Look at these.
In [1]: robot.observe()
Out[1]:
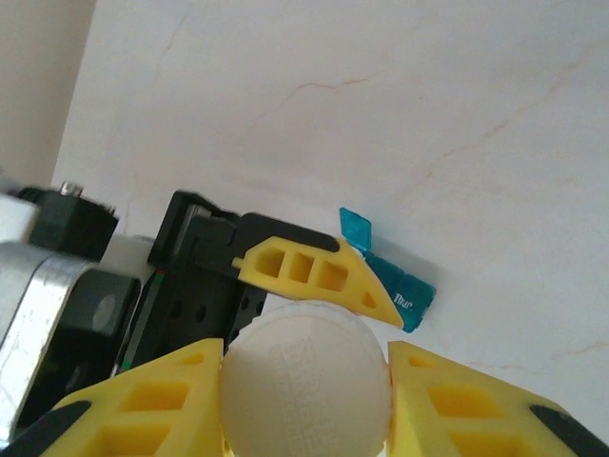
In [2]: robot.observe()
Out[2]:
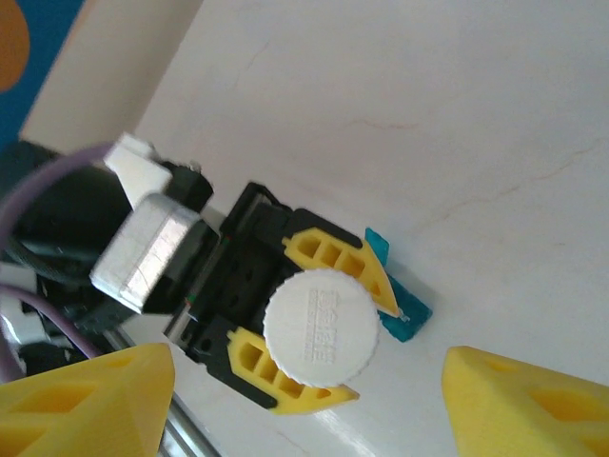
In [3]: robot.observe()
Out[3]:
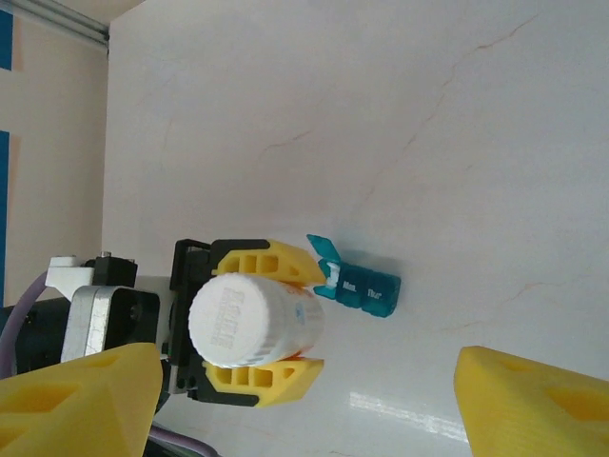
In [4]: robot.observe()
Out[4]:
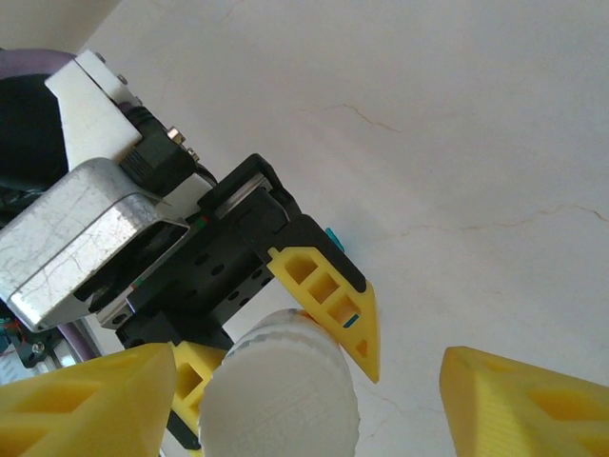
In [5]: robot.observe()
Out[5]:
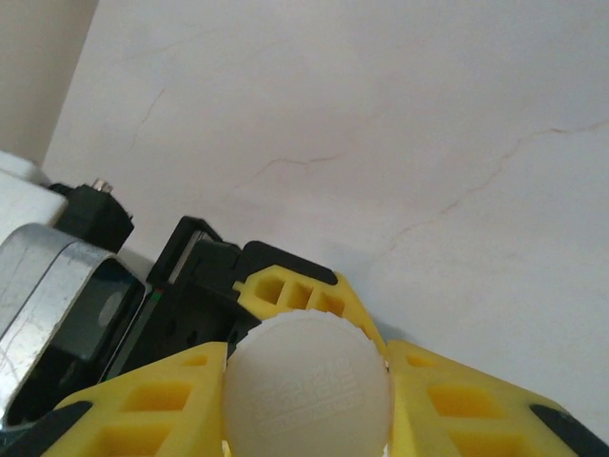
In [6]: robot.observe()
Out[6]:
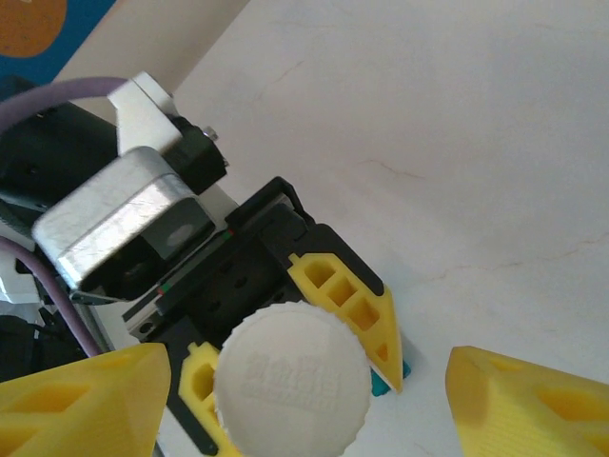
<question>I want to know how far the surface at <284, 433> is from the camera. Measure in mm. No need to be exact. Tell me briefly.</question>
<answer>The depth of the surface at <284, 433> is 85 millimeters.</answer>
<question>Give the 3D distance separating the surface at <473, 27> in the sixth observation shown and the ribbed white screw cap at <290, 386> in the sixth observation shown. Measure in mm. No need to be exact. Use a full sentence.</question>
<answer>As the crow flies, the surface at <473, 27> in the sixth observation shown to the ribbed white screw cap at <290, 386> in the sixth observation shown is 487 millimeters.</answer>
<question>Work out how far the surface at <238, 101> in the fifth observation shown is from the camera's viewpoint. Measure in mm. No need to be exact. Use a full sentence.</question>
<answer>The surface at <238, 101> in the fifth observation shown appears at a camera distance of 438 millimeters.</answer>
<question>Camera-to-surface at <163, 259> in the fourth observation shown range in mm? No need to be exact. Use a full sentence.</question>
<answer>The surface at <163, 259> in the fourth observation shown is at a depth of 152 millimeters.</answer>
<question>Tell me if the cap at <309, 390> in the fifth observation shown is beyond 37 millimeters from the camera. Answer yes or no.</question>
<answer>Yes.</answer>
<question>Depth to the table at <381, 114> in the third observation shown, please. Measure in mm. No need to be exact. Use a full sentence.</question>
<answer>The depth of the table at <381, 114> in the third observation shown is 382 millimeters.</answer>
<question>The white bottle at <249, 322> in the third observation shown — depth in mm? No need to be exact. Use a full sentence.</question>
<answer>The white bottle at <249, 322> in the third observation shown sits 158 millimeters from the camera.</answer>
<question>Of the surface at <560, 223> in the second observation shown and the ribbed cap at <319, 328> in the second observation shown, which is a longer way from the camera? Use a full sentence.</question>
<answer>As for the surface at <560, 223> in the second observation shown and the ribbed cap at <319, 328> in the second observation shown, the farther away is the surface at <560, 223> in the second observation shown.</answer>
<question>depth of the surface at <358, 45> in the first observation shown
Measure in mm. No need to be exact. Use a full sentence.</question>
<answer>The surface at <358, 45> in the first observation shown is at a depth of 346 millimeters.</answer>
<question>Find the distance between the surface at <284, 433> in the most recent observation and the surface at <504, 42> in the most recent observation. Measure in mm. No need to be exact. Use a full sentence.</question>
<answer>The segment joining the surface at <284, 433> in the most recent observation and the surface at <504, 42> in the most recent observation has a length of 473 millimeters.</answer>
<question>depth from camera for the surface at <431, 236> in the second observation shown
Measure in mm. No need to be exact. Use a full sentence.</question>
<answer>The photo places the surface at <431, 236> in the second observation shown at a depth of 364 millimeters.</answer>
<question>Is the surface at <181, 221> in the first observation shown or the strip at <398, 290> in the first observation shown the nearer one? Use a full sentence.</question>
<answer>Comparing the surface at <181, 221> in the first observation shown with the strip at <398, 290> in the first observation shown, the nearer to the camera is the surface at <181, 221> in the first observation shown.</answer>
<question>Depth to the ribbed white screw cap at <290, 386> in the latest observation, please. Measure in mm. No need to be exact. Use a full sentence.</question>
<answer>The camera sees the ribbed white screw cap at <290, 386> in the latest observation at a depth of 89 millimeters.</answer>
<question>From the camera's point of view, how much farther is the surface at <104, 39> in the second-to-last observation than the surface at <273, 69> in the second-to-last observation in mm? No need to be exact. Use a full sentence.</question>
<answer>How much farther the surface at <104, 39> in the second-to-last observation is than the surface at <273, 69> in the second-to-last observation from the camera: 141 millimeters.</answer>
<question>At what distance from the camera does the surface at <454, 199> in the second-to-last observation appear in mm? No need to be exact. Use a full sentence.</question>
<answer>The distance between the lens and the surface at <454, 199> in the second-to-last observation is 321 millimeters.</answer>
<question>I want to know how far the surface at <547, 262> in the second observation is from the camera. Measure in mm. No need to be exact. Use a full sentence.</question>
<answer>The depth of the surface at <547, 262> in the second observation is 312 millimeters.</answer>
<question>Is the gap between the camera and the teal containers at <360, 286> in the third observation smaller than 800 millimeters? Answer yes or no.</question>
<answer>Yes.</answer>
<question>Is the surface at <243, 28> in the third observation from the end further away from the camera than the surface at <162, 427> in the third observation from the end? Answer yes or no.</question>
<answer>Yes.</answer>
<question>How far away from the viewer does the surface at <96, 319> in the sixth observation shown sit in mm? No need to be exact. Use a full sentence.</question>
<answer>The surface at <96, 319> in the sixth observation shown sits 541 millimeters from the camera.</answer>
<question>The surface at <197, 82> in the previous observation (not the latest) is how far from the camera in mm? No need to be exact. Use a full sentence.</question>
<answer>The camera depth at the surface at <197, 82> in the previous observation (not the latest) is 470 millimeters.</answer>
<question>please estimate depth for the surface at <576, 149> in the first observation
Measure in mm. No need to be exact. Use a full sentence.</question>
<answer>The distance from the camera to the surface at <576, 149> in the first observation is 260 millimeters.</answer>
